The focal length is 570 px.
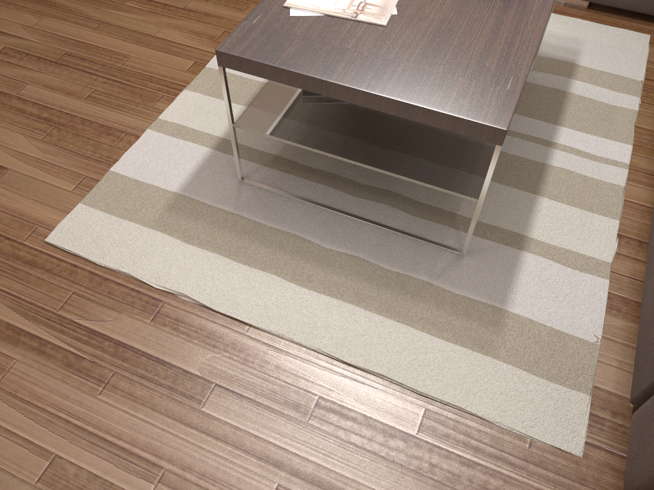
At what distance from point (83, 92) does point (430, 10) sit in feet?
4.91

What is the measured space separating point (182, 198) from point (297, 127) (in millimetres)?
499

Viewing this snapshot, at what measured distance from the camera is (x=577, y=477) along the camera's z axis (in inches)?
57.8

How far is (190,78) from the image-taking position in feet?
8.06

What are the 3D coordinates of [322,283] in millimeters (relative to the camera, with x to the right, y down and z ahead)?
(-13, 124, 1817)

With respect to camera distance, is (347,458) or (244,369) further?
(244,369)

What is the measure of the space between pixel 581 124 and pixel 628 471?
1407mm

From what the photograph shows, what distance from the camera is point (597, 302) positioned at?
1.78 m

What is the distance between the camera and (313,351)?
1.68 m

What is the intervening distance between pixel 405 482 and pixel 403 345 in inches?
15.2

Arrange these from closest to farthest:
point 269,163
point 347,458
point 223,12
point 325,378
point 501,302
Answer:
point 347,458
point 325,378
point 501,302
point 269,163
point 223,12

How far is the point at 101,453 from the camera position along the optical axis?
1.50m

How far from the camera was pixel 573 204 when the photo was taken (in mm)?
2022

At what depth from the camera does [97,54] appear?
2.56m

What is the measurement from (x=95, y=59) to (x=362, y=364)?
6.12 ft

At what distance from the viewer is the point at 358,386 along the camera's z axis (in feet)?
5.30

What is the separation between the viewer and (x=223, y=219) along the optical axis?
1971mm

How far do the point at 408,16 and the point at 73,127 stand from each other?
1390 millimetres

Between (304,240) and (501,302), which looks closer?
(501,302)

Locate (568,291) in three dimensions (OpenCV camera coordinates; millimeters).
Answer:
(771, 148, 1807)

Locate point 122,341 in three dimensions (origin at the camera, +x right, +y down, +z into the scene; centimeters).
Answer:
(-61, 29, 170)

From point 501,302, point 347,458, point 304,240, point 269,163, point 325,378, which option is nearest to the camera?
point 347,458

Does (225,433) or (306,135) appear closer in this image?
(225,433)
